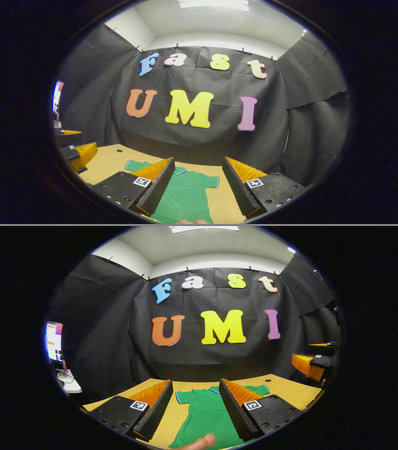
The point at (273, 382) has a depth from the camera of 46.2 centimetres.
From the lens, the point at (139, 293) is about 88.1 centimetres away.
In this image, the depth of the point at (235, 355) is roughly 67.7 centimetres.
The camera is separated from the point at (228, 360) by 68.0 centimetres.
